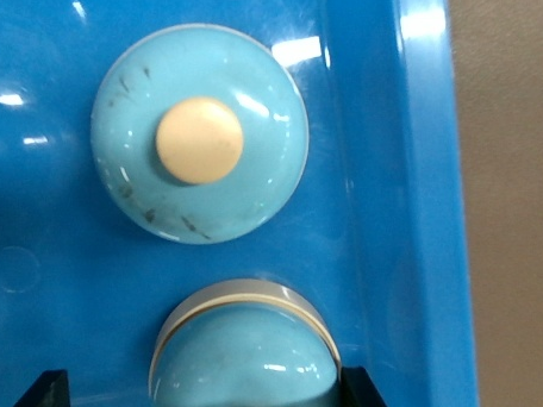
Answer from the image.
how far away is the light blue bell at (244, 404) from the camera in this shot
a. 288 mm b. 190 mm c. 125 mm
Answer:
c.
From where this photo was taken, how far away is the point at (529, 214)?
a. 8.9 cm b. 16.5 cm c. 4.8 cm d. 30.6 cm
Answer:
b.
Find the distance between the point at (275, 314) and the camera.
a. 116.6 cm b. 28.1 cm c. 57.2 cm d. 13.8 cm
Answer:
d.
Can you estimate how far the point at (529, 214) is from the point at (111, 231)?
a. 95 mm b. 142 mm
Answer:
b.
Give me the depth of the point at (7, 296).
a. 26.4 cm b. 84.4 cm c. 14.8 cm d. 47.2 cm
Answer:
c.
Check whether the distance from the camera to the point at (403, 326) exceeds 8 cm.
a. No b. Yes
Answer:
b.
